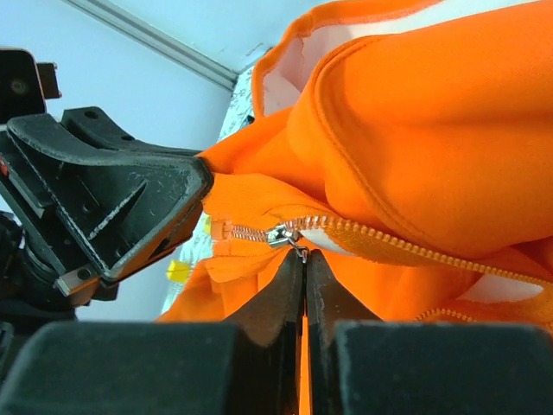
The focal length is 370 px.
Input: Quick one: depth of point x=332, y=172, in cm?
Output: 12.1 cm
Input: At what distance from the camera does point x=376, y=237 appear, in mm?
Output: 116 mm
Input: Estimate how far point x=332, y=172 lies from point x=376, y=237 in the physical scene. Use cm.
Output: 2.5 cm
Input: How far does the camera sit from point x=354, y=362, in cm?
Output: 3.2 cm
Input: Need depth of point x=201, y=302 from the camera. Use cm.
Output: 41.7 cm
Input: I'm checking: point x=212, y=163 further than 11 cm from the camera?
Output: yes
